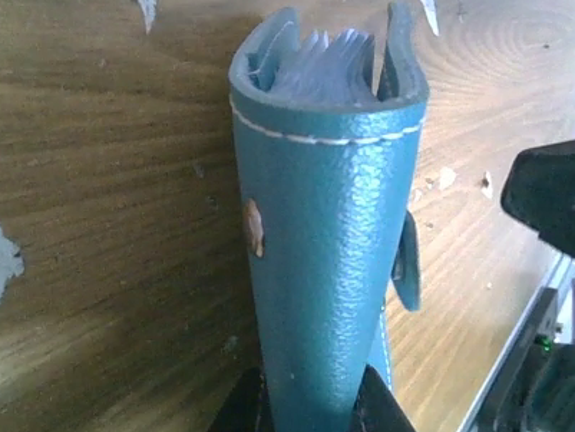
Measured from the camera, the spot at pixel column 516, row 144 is 34.0 cm away.
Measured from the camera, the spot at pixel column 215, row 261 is 12.1 cm away.
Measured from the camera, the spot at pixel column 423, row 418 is 24.6 cm away.
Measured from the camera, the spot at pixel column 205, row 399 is 12.3 cm away.
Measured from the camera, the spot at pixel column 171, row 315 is 11.2 cm away.
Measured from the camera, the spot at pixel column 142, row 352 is 10.6 cm away.
